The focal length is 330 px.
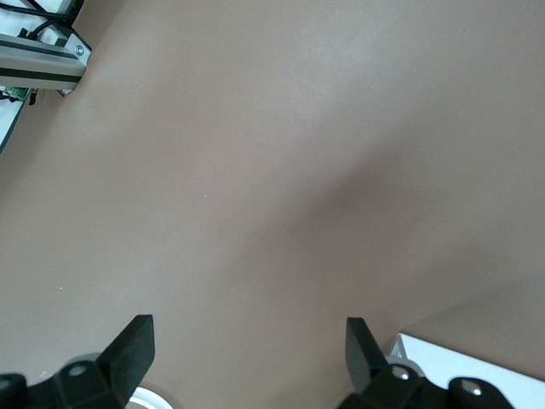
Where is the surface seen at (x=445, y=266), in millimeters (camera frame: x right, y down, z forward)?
(222, 79, 426)

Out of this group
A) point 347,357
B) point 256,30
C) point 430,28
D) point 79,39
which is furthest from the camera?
point 79,39

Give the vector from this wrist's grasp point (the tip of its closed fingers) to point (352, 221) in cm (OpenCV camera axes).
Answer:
(11.2, -4.0, 26.8)

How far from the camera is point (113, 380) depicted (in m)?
0.11

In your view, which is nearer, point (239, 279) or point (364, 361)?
point (364, 361)

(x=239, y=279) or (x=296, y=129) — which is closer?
(x=296, y=129)

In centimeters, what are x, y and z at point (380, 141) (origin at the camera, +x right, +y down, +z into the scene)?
(12.8, -7.7, 39.7)

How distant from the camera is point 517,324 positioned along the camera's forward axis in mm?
430

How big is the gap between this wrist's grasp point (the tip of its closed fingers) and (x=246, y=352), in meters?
0.41

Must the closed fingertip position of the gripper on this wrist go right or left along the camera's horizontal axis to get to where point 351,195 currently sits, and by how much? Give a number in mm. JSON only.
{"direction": "right", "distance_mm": 109}

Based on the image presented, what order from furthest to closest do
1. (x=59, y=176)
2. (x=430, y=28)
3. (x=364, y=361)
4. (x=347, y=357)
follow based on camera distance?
1. (x=59, y=176)
2. (x=430, y=28)
3. (x=347, y=357)
4. (x=364, y=361)

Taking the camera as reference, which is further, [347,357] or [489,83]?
[489,83]

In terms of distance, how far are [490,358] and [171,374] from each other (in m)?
0.50

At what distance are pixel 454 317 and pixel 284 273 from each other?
0.780 ft

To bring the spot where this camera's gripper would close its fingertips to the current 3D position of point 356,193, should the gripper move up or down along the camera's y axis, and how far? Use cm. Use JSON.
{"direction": "up", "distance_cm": 7.5}

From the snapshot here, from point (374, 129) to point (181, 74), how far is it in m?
0.25

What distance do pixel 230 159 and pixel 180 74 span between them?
12.4 cm

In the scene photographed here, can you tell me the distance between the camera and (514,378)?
43.3 centimetres

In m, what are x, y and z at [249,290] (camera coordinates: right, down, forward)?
(-0.037, 0.127, 0.492)

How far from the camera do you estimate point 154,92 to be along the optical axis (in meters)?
0.43

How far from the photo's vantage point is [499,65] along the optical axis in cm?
35.2

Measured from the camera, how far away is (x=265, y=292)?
48.8cm

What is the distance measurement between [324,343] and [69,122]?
494 mm

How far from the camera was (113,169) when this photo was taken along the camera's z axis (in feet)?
1.56

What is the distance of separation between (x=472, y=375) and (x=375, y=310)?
0.14 meters

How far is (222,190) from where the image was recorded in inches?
17.87

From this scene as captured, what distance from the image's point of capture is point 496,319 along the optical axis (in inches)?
17.09
